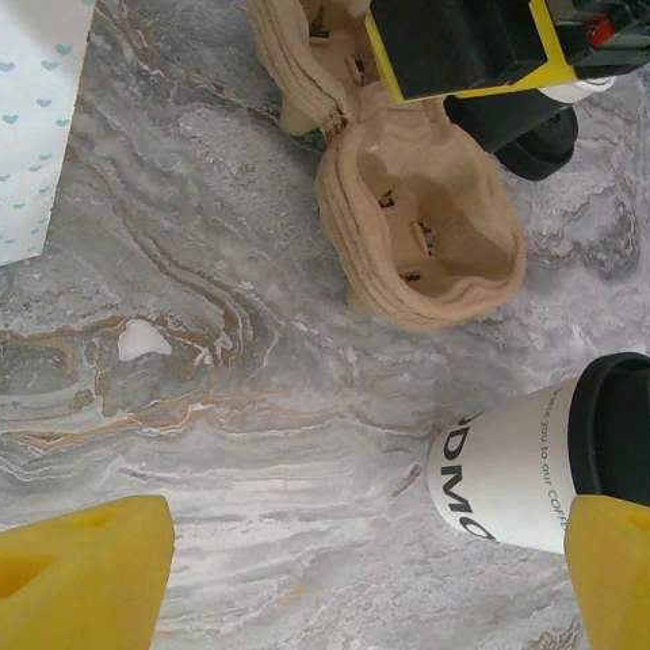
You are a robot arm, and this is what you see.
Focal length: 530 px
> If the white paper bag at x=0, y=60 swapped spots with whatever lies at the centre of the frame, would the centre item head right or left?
left
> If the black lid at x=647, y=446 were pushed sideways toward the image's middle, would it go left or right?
left
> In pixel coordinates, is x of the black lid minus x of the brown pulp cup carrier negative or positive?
positive
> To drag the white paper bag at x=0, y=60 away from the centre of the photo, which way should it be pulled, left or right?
left
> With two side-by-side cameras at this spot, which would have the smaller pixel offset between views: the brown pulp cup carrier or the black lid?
the brown pulp cup carrier
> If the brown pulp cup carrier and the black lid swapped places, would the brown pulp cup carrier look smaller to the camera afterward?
no
